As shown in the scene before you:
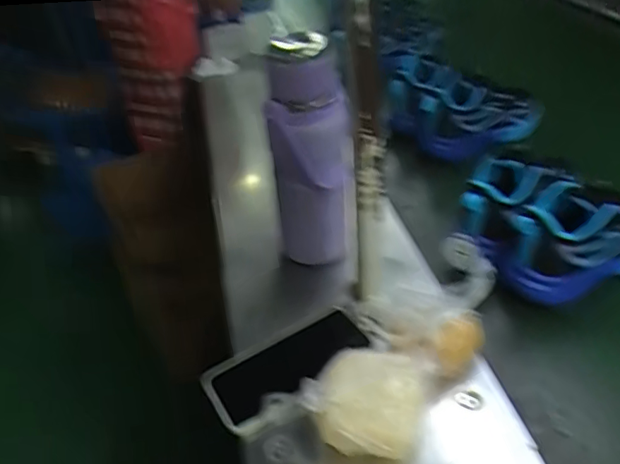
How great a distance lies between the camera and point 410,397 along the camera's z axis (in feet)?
1.41

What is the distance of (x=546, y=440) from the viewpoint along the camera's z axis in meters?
0.48

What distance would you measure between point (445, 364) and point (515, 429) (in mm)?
79

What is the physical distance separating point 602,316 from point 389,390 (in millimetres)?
330

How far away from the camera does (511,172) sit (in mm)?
647

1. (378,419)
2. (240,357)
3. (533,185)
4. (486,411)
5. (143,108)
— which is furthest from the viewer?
(143,108)

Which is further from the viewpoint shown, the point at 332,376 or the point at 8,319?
the point at 8,319

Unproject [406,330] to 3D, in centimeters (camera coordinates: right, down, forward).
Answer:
(9.3, 9.5, 51.5)

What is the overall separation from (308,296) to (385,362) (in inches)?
8.82

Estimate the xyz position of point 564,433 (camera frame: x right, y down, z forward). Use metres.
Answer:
(0.228, 0.180, 0.477)

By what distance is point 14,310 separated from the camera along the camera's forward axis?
1237 mm

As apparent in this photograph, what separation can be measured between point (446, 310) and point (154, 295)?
0.80 m

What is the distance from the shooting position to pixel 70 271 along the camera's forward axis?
1.20 m

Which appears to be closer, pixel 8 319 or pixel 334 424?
pixel 334 424

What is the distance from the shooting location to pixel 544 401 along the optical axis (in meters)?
0.49

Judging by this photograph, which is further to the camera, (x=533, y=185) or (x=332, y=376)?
(x=533, y=185)

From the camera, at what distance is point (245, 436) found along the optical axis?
478 mm

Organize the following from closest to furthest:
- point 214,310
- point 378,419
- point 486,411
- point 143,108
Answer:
1. point 378,419
2. point 486,411
3. point 214,310
4. point 143,108

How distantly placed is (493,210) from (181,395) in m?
1.02

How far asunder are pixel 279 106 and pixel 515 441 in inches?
14.47

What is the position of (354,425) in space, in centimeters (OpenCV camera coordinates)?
(3.5, 15.4, 42.3)

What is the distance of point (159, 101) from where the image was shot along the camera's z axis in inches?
49.42

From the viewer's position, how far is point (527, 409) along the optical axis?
1.637 ft
